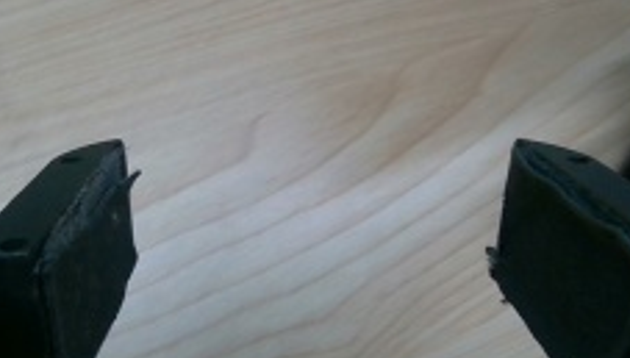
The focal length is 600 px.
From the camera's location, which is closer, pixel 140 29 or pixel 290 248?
pixel 290 248

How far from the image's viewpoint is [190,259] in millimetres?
159

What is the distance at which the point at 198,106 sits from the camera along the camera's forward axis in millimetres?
185

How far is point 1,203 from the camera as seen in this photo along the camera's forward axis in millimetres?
159

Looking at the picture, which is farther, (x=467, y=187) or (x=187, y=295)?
(x=467, y=187)

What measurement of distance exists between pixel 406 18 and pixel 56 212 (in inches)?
6.52

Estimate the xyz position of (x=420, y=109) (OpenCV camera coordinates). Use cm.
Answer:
(3.3, -2.2, 19.6)

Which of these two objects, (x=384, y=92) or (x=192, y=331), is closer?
(x=192, y=331)

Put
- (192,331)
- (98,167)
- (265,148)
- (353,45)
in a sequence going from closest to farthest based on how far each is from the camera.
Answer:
1. (98,167)
2. (192,331)
3. (265,148)
4. (353,45)

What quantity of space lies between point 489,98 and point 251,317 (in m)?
0.108

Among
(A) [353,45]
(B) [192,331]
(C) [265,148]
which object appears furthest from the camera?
(A) [353,45]

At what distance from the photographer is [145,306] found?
150 mm

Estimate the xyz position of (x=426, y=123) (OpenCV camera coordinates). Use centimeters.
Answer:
(3.5, -1.7, 19.3)

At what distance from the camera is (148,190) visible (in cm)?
16.8

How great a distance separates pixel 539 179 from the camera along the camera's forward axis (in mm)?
97

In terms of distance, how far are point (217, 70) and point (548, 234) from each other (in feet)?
0.418

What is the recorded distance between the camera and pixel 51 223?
76mm

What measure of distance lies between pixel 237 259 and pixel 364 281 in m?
0.035

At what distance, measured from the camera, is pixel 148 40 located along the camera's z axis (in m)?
0.197

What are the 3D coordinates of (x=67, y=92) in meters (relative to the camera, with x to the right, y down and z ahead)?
(-0.076, -0.027, 0.182)

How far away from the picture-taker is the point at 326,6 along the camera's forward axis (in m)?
0.215

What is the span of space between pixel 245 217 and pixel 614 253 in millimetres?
104

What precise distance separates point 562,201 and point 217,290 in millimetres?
92
